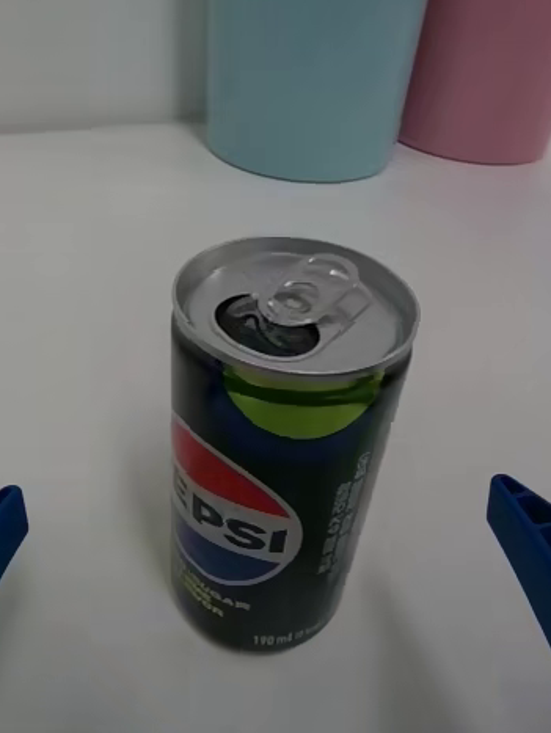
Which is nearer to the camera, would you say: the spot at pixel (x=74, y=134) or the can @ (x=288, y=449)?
The can @ (x=288, y=449) is nearer the lens.
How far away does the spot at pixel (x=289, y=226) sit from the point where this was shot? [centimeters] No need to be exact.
I'd say 38 centimeters.
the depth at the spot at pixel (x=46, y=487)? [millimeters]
It's roughly 208 millimeters from the lens.
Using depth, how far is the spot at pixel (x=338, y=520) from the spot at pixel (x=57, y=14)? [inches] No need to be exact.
Roughly 18 inches in a straight line.
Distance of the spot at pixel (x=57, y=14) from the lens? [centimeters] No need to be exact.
I'd estimate 43 centimeters.
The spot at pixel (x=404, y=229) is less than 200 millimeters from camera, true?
No.
